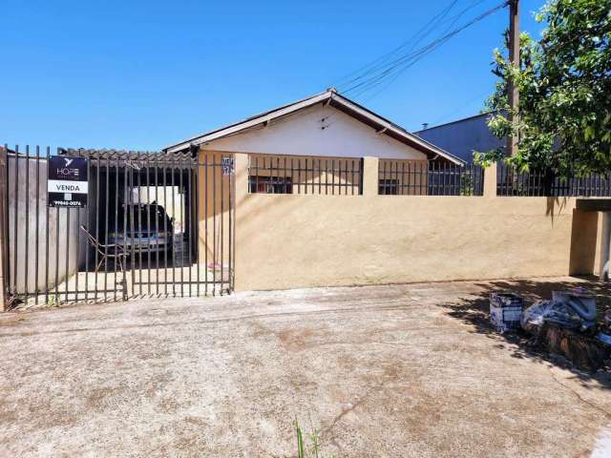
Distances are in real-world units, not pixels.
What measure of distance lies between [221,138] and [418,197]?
19.0 ft

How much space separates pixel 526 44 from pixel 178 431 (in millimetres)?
9745

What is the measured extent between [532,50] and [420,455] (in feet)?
25.6

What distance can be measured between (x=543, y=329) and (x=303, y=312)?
3219 millimetres

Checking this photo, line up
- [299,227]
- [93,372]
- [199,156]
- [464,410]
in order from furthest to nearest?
[199,156]
[299,227]
[93,372]
[464,410]

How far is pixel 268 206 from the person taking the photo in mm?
7250

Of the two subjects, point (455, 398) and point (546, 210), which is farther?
point (546, 210)

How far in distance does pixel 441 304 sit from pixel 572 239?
463cm

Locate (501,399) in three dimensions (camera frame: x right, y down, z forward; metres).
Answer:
(1.75, 1.52, 3.50)

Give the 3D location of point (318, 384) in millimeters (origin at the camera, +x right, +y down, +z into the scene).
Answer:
(124, 1492, 3766)

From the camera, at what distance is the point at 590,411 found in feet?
10.9

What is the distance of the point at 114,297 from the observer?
21.9 feet

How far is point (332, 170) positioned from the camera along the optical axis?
737 cm

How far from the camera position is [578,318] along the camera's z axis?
455 cm

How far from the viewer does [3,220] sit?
5723 millimetres

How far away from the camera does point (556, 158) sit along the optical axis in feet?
24.8

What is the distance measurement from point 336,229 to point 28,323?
16.9ft

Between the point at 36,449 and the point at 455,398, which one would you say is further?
the point at 455,398

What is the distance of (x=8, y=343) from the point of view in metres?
4.70

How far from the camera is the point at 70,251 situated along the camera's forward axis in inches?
327

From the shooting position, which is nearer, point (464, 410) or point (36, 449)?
point (36, 449)

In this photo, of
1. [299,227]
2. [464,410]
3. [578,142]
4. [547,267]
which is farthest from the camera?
[547,267]

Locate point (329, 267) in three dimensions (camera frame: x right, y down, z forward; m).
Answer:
(0.48, 0.76, 7.71)
